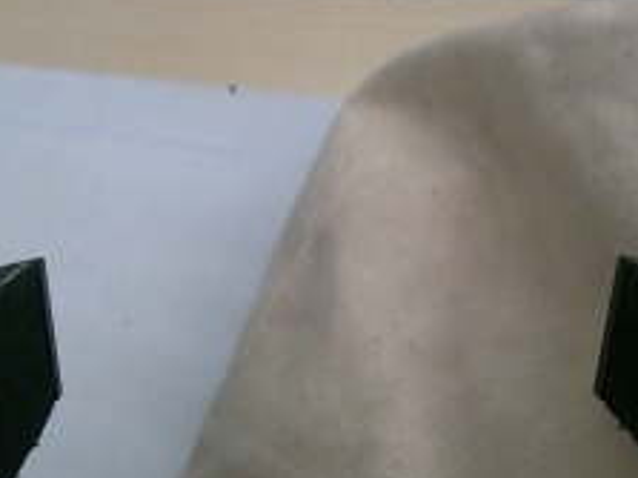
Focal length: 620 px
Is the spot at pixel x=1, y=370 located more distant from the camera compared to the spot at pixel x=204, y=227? Nope.
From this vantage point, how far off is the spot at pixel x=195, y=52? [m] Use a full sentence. The spot at pixel x=195, y=52 sits 0.227 m from the camera.
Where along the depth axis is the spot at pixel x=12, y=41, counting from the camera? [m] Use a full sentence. Along the camera's viewing axis, the spot at pixel x=12, y=41 is 0.255 m out.
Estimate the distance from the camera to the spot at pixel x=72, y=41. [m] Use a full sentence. The range from the camera to the spot at pixel x=72, y=41 is 0.246 m.
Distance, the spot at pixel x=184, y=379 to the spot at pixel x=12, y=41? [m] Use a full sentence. As the crow flies, the spot at pixel x=184, y=379 to the spot at pixel x=12, y=41 is 0.183 m.
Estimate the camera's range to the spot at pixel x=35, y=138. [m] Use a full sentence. The estimated depth of the spot at pixel x=35, y=138 from the camera is 0.210 m.
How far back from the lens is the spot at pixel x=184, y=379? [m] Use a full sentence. Relative to the camera, the spot at pixel x=184, y=379 sits at a depth of 0.154 m.
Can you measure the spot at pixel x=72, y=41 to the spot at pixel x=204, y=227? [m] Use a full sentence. The spot at pixel x=204, y=227 lies at a distance from the spot at pixel x=72, y=41 of about 0.123 m.
